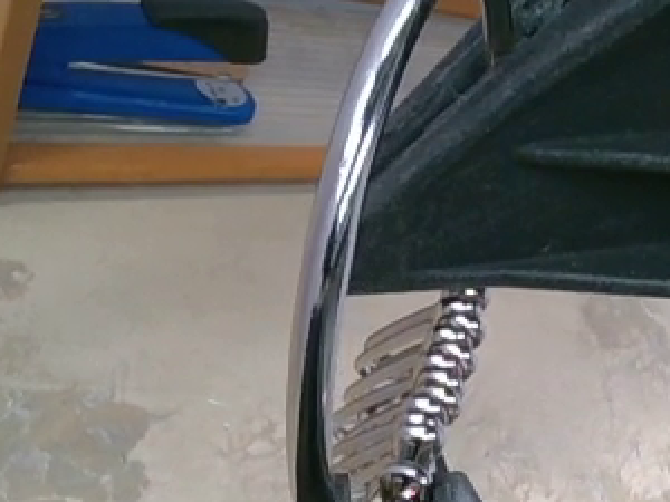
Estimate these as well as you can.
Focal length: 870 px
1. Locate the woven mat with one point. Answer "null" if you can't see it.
null
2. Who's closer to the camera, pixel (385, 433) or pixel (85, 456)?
pixel (385, 433)
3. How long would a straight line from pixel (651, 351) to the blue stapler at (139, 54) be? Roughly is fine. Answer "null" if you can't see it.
37 centimetres
